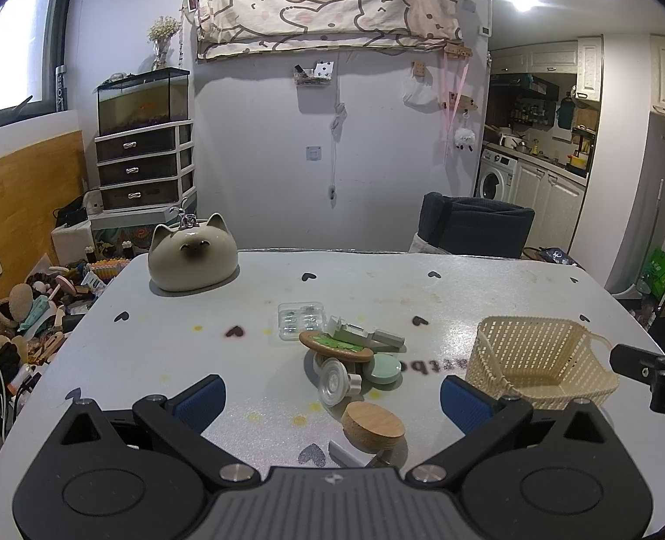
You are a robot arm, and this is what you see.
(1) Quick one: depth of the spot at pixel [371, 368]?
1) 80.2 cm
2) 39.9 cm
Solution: 2)
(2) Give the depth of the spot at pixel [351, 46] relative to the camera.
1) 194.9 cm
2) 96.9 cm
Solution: 2)
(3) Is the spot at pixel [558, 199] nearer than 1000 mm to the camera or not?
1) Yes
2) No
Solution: 2)
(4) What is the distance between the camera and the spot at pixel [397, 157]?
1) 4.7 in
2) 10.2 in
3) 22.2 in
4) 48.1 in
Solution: 4)
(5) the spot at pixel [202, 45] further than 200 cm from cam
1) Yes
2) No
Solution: 2)
